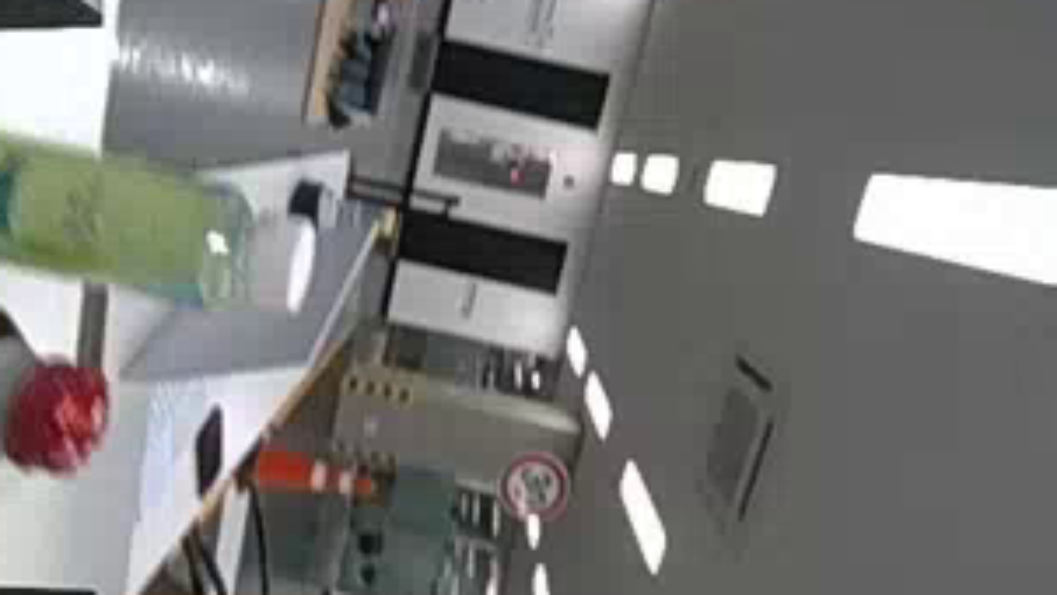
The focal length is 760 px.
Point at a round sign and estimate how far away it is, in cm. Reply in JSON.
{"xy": [537, 477], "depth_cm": 498.0}
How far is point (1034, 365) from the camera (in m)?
2.25
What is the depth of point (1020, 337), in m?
2.32
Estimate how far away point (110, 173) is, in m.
0.31
